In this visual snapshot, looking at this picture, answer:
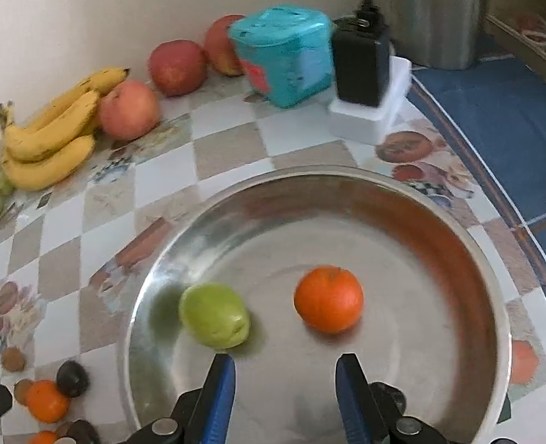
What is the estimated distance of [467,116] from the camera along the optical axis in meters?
0.280

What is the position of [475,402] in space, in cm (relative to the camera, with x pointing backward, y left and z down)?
(-13.6, -10.9, 9.1)

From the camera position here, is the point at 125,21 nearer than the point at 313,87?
No

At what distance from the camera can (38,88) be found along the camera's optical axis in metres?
0.394

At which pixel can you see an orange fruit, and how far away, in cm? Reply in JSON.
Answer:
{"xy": [328, 299], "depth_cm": 18.2}

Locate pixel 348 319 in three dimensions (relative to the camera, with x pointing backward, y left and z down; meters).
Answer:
(-0.182, -0.043, 0.055)

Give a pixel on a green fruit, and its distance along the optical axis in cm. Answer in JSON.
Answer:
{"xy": [214, 315], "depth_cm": 18.8}

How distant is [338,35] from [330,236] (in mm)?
154

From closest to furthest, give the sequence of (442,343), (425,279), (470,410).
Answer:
(470,410) < (442,343) < (425,279)

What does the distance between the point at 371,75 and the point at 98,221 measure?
0.280 m

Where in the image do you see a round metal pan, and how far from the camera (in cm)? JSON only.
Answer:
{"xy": [422, 240], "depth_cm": 20.3}

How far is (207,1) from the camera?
0.384 meters

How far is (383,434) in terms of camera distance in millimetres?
65

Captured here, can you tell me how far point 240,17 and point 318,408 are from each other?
0.410 m

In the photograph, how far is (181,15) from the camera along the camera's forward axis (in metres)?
0.390

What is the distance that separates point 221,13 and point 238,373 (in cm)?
44.2

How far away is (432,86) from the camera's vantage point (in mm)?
314

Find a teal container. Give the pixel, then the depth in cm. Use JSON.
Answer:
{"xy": [284, 54], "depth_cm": 27.9}

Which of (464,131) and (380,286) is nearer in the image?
(380,286)

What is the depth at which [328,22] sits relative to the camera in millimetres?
277

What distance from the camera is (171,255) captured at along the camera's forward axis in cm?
22.7
